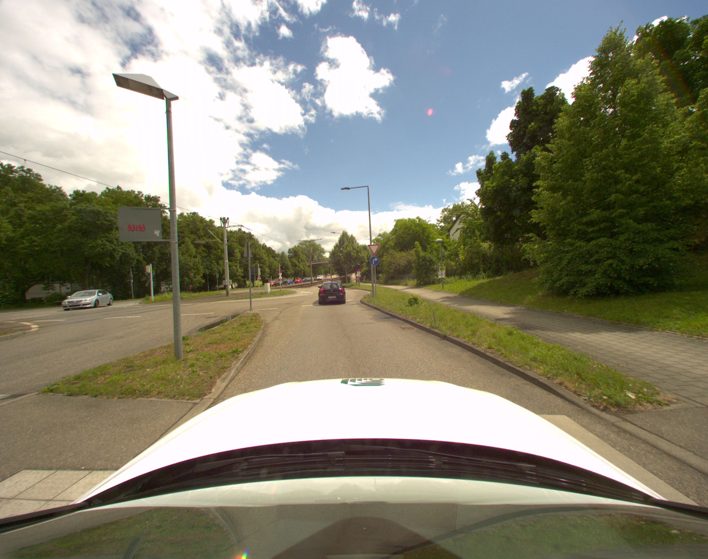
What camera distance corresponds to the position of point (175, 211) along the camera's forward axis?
15.8 feet

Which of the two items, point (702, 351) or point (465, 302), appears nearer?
point (702, 351)

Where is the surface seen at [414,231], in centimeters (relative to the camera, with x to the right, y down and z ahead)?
(865, -715, 4124)

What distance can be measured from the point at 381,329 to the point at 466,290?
34.8 feet

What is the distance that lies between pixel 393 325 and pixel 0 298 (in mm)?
45064

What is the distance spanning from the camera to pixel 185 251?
40971 millimetres

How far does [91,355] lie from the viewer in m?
5.90

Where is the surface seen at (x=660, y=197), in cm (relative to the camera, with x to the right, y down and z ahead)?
(890, -234, 782)

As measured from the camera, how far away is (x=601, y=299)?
8.40 metres

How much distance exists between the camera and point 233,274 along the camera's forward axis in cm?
5021

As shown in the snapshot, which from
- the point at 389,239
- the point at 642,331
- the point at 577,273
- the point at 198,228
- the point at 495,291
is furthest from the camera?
the point at 198,228

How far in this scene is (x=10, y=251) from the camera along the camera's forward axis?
99.0ft

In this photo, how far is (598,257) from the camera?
838 cm

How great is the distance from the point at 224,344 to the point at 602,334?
8228 mm

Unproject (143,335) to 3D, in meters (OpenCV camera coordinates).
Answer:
(-6.59, 1.75, 8.12)

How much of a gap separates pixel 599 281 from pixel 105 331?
53.4 ft

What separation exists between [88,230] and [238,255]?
72.8 feet

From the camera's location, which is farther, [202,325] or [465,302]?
[465,302]

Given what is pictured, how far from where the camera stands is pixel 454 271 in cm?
2656

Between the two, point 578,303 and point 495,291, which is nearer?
point 578,303

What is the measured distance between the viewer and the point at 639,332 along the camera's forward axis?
5581 millimetres

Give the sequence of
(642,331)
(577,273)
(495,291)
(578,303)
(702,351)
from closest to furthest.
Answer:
(702,351) → (642,331) → (578,303) → (577,273) → (495,291)

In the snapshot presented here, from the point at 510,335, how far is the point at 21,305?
158 feet
